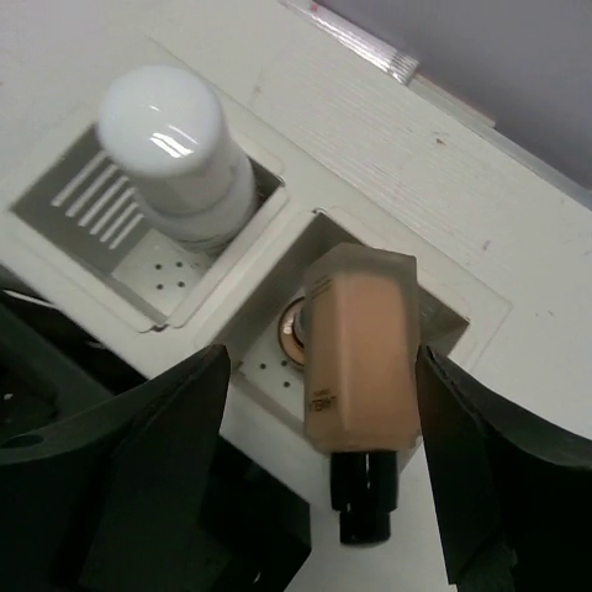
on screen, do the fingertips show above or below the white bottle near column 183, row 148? The fingertips appear below the white bottle near column 183, row 148 in the picture.
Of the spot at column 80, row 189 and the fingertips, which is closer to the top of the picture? The spot at column 80, row 189 is closer to the top edge than the fingertips.
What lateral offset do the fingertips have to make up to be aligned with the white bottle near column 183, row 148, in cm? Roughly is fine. Probably 4 centimeters left.
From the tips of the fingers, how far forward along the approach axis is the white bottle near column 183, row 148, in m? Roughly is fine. The white bottle near column 183, row 148 is 0.04 meters ahead.
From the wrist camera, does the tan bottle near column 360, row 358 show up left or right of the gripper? From what I can see, right.
